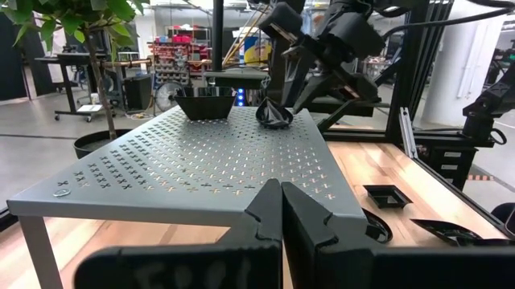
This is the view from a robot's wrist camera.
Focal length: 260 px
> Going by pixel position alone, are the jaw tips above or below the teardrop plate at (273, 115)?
below
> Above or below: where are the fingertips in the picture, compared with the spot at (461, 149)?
below
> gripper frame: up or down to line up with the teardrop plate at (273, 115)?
down
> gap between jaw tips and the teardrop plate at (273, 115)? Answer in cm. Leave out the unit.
23.7
